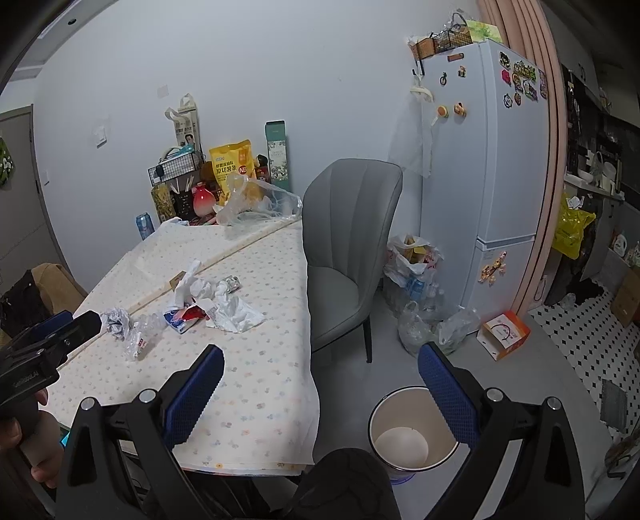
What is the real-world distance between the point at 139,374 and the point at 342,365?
3.219 ft

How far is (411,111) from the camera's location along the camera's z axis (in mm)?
1004

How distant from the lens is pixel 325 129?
41.53 inches

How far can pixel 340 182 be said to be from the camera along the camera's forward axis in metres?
0.938

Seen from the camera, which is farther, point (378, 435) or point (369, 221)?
point (369, 221)

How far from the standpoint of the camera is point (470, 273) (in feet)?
3.198

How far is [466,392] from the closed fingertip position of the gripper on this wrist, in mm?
79

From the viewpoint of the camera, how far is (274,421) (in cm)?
24.7

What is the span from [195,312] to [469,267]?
1.078m

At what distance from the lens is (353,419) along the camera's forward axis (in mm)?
901

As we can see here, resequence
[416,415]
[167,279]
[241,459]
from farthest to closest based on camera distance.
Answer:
[416,415] > [167,279] > [241,459]

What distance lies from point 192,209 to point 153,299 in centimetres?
67.6

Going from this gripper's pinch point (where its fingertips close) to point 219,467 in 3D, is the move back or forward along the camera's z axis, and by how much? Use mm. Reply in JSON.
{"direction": "forward", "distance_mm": 64}

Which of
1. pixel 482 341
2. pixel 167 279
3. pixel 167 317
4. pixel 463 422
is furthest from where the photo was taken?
pixel 482 341

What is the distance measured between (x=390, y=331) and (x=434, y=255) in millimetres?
483

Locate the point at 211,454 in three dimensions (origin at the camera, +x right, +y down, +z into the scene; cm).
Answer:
(-12.5, 20.6, 20.5)

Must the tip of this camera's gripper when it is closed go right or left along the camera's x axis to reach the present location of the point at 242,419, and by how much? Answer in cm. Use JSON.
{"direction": "left", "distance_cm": 9.5}

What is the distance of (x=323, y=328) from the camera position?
778mm

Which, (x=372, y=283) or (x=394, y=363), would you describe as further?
(x=394, y=363)

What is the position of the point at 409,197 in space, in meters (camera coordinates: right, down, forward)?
(0.503, -0.435, 1.271)

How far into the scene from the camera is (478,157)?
739 mm

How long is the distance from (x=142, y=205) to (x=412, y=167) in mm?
1495

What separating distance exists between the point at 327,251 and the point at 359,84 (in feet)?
2.845

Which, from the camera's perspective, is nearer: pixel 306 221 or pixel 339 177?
pixel 339 177

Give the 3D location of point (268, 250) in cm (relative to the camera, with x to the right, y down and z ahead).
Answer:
(-13.2, -6.2, 61.4)

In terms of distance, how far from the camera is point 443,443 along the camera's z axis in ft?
1.610

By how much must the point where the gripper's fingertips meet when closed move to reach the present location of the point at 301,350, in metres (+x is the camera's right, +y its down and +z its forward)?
(-0.029, 0.075, 0.220)
